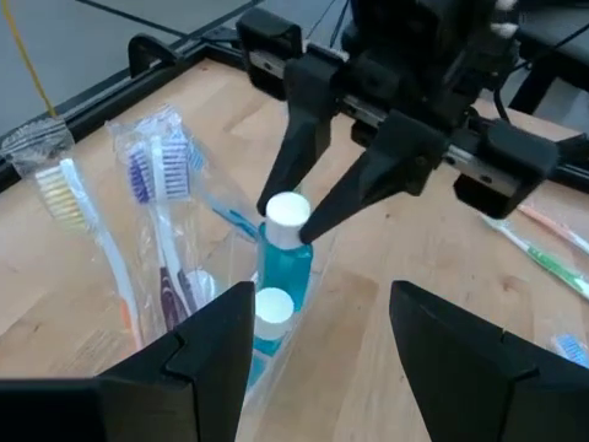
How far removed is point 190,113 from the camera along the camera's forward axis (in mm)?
492

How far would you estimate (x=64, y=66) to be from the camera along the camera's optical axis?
2.09m

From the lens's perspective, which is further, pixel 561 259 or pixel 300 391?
pixel 561 259

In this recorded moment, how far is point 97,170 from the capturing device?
1.296 ft

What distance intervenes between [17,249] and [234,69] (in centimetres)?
39.3

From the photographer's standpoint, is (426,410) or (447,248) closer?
(426,410)

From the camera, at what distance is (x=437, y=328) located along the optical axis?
8.0cm

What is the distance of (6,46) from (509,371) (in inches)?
110.60

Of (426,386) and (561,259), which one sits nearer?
(426,386)

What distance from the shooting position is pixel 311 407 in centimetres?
27.2

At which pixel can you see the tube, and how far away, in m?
(286,251), 0.202 m

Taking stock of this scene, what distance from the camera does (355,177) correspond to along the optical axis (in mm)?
194

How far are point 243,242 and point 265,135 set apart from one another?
175 millimetres

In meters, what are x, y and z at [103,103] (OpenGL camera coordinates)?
(-0.219, 0.135, -0.450)

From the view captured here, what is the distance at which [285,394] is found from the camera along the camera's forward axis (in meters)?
0.28

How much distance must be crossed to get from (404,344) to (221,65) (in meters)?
0.57

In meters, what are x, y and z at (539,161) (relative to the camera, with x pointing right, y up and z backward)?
(0.105, 0.026, -0.172)

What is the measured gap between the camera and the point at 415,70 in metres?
0.20
